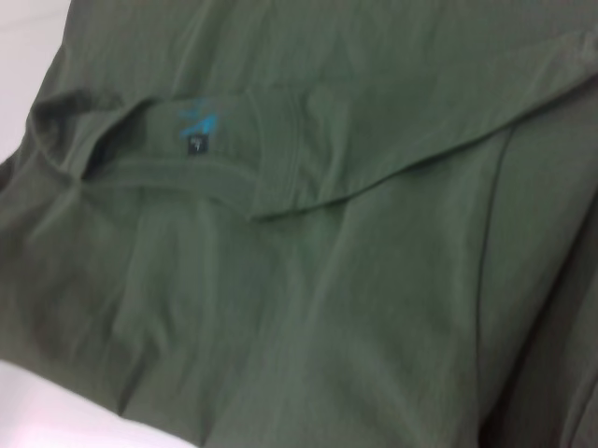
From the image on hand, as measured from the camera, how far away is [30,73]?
0.616 meters

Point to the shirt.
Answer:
(327, 280)

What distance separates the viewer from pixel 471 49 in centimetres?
31.5

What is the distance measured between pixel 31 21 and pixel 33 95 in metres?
0.131

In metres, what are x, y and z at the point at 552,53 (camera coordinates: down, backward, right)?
(-0.087, -0.287, 0.125)

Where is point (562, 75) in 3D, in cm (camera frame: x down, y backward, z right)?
(-7.4, -27.9, 12.6)

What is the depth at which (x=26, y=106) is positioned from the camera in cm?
59.2

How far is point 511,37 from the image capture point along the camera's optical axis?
305mm

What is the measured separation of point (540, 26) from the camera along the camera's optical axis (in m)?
0.299

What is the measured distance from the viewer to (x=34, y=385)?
0.422 meters

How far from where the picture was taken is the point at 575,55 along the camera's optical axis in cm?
28.1

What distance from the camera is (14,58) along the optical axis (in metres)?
0.653
